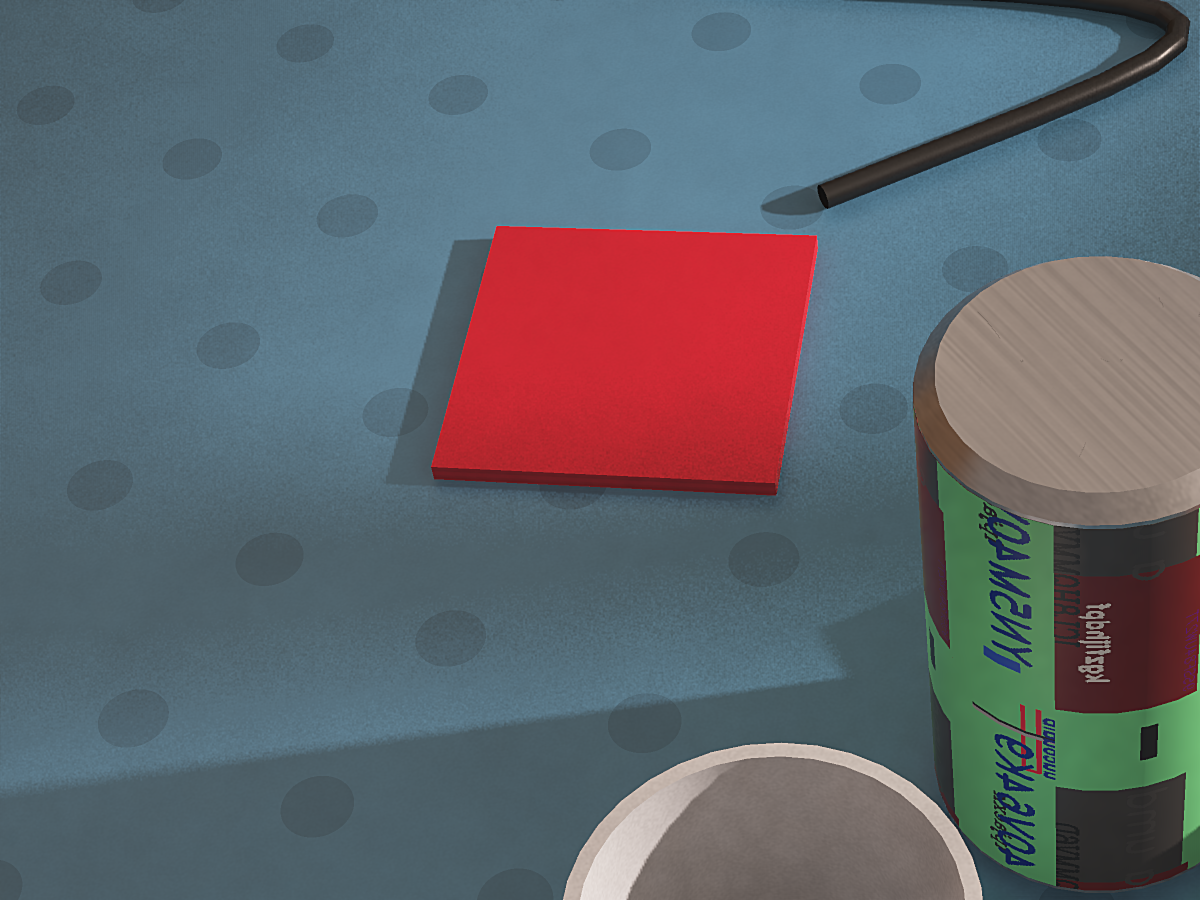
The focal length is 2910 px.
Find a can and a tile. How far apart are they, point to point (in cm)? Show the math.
Can: pixel (1066, 569), depth ≈ 51.1 cm
Tile: pixel (630, 360), depth ≈ 69.9 cm
Gap in the image plane ≈ 8.6 cm
Depth gap = 69.9 − 51.1 = 18.8 cm
Distance = √(gap in the image plane² + depth gap²) = √(8.6² + 18.8²) = 20.7 cm
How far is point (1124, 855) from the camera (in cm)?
57.5
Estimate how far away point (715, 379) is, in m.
0.692
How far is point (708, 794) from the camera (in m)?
0.525
